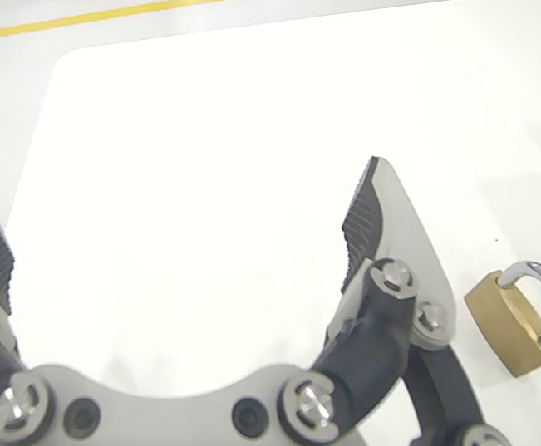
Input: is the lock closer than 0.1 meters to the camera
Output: no
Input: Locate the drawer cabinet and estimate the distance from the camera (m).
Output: I can't find the drawer cabinet in this picture.
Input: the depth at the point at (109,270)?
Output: 0.264 meters
